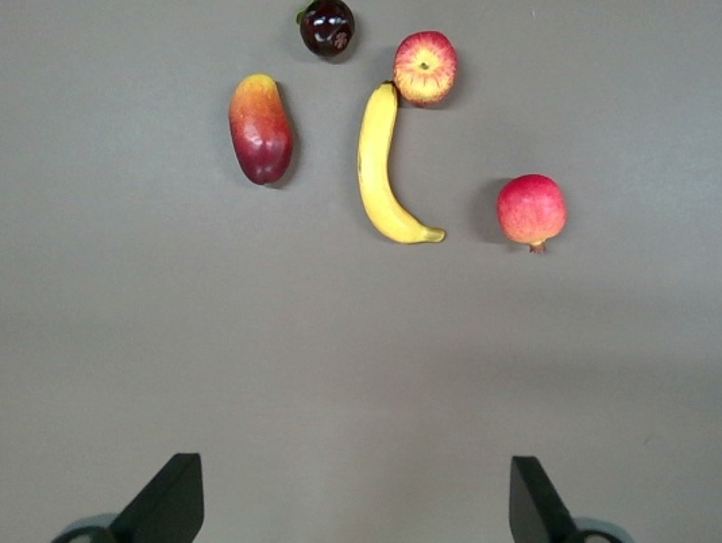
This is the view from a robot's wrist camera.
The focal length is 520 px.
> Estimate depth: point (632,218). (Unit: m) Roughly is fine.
0.61 m.
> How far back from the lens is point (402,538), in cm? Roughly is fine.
69 cm.
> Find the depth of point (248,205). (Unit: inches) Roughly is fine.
26 in.
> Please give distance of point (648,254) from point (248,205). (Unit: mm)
493 mm.
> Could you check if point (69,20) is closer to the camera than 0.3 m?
No.
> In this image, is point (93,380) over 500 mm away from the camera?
Yes.
